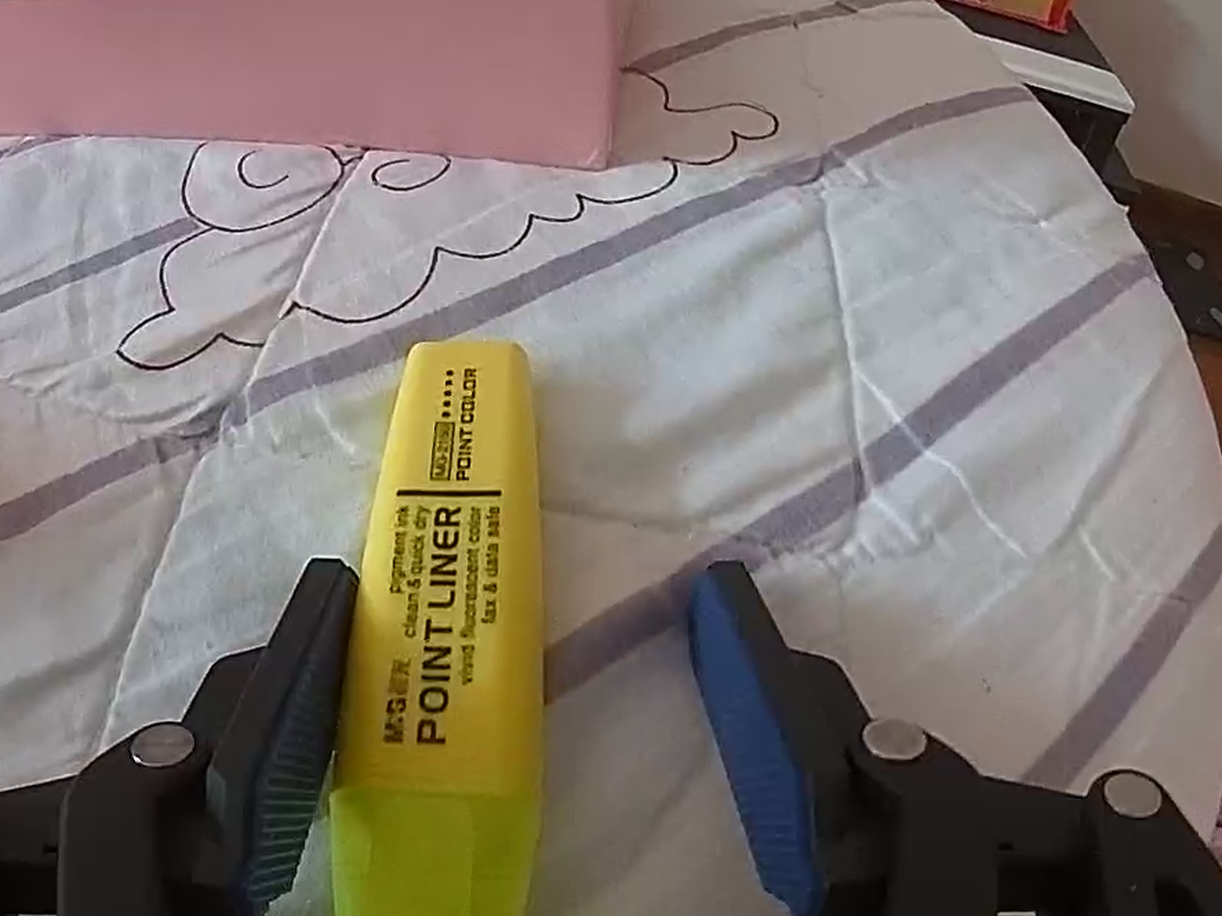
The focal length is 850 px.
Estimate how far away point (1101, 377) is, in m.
0.15
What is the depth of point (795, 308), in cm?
15.9
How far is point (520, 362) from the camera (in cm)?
14.0
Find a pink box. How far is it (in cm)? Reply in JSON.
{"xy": [207, 62], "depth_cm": 18.5}
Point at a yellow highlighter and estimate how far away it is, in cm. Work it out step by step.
Position in the image: (448, 669)
Opposite edges: (346, 679), (543, 692)
Apparent span = √((543 - 346)² + (692 - 679)²) = 197 px
True span ≈ 2.3 cm
Distance from the camera = focal length · true span / apparent span = 850 · 2.3 / 197 = 9.9 cm
